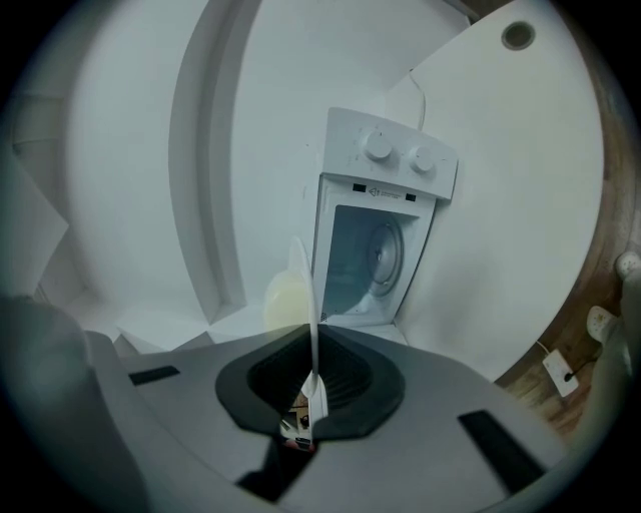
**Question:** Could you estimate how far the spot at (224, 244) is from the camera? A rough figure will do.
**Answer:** 62 cm

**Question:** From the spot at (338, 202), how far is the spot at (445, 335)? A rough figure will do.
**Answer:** 33 cm

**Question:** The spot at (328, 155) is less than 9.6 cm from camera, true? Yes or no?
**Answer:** no

